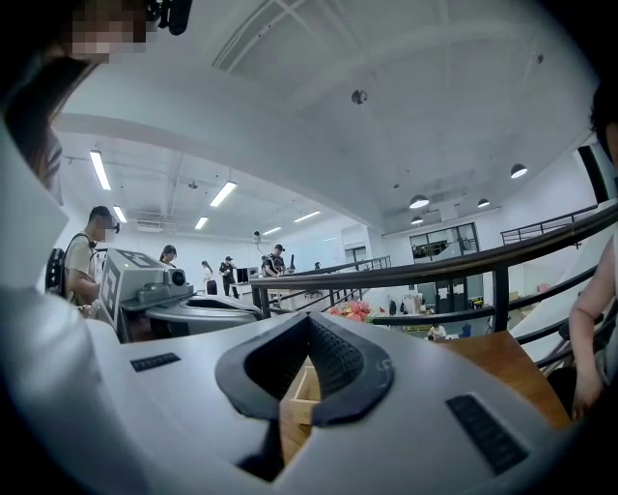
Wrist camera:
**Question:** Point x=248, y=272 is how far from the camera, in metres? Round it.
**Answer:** 4.5

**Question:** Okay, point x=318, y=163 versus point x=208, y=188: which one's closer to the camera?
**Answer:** point x=318, y=163

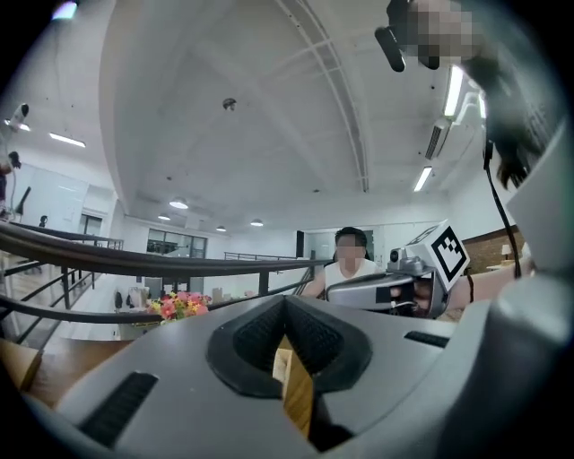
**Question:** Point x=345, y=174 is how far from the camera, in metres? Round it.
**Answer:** 3.5

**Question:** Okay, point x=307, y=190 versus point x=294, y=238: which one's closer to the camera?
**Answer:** point x=307, y=190

